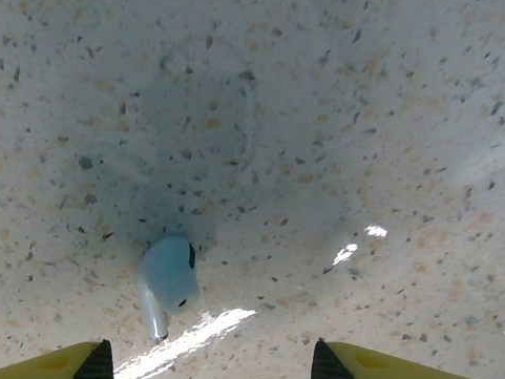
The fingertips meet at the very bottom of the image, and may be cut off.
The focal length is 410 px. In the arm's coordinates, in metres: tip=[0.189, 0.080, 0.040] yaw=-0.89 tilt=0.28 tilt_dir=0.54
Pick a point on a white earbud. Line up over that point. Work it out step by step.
White earbud: at (168, 288)
Spot straight below the gripper: (207, 306)
Gap right in the picture ~ -0.011 m
Gap up in the picture ~ 0.009 m
Picture right, in the arm's axes = (cos(yaw), sin(yaw)) = (cos(-0.89), sin(-0.89)) = (0.629, -0.777)
Picture up, in the arm's axes = (-sin(yaw), cos(yaw)) = (0.777, 0.629)
Move = gap right * picture right + gap up * picture up = -0.011 * (0.629, -0.777) + 0.009 * (0.777, 0.629) = (0.000, 0.014) m
Goal = tip + move = (0.189, 0.080) + (0.000, 0.014) = (0.189, 0.094) m
Length of the move = sqrt(0.000**2 + 0.014**2) = 0.014 m
Lined up before the move (within 0.02 m)? 0.014 < 0.02, so yes
